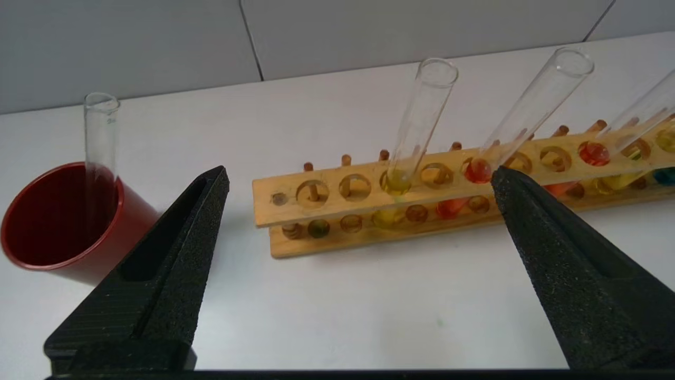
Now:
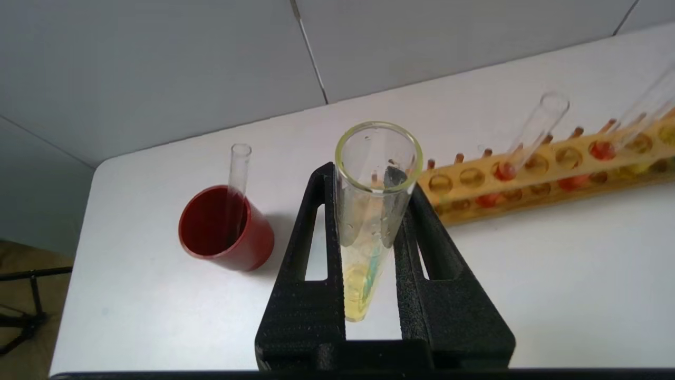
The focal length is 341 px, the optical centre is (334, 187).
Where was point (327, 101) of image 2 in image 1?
[262, 77]
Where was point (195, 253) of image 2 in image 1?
[27, 263]
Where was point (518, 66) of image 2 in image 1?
[486, 61]
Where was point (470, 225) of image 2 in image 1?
[424, 240]
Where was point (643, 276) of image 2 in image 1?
hidden
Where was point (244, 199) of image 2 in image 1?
[116, 182]
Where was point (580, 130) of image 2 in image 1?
[565, 128]
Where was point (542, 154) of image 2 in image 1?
[524, 153]
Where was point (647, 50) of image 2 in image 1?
[617, 60]
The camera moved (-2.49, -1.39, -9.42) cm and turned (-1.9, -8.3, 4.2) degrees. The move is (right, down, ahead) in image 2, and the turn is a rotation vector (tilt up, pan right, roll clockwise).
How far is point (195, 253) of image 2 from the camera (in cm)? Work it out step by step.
Same point in image 1: (27, 263)
Lens distortion: small
Without the rotation = (27, 263) rotated by (1.9, 8.3, -4.2) degrees = (113, 262)
Parallax in x = 113 - 195 = -82 px
Pixels from centre = 113 - 334 = -221 px
Depth = (focal length · move right - pixels from centre · move ahead) / parallax = (341 · (-2.49) - (-221) · (-9.42)) / (-82) = (-849.09 - 2081.82) / (-82) = -2930.91 / (-82) = 35.7 cm
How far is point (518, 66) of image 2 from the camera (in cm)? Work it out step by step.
Same point in image 1: (486, 61)
Lens distortion: small
Without the rotation = (486, 61) rotated by (1.9, 8.3, -4.2) degrees = (541, 24)
Parallax in y = 24 - 66 = -42 px
Pixels from centre = 24 - 187 = -163 px
Depth = (focal length · move down - pixels from centre · move ahead) / parallax = (341 · (-1.39) - (-163) · (-9.42)) / (-42) = (-473.99 - 1535.46) / (-42) = -2009.45 / (-42) = 47.8 cm
